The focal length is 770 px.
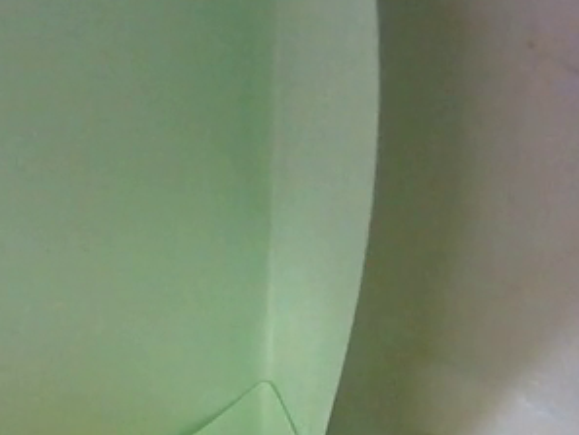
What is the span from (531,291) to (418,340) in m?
0.02

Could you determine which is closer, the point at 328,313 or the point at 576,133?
the point at 576,133

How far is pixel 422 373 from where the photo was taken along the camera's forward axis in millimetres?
92

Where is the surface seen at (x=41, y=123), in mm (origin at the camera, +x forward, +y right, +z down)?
(82, -26, -10)

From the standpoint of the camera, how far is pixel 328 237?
0.09 metres

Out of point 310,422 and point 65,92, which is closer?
point 65,92

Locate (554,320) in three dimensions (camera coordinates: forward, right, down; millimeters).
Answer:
(74, 26, 10)

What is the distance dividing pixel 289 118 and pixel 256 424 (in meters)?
0.05

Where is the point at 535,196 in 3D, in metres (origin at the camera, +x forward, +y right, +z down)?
(0.070, 0.023, -0.002)

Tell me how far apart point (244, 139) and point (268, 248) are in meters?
0.02

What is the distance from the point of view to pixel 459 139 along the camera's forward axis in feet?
0.24

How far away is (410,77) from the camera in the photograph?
76 millimetres

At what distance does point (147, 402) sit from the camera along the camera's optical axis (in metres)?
0.10

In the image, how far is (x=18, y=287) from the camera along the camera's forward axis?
8.8 centimetres

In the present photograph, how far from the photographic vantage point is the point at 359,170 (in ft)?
0.27

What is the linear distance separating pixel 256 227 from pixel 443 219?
0.088 feet

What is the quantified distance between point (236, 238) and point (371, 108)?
2.8cm

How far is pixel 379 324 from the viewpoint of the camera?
0.09 metres

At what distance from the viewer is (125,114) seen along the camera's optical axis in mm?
84
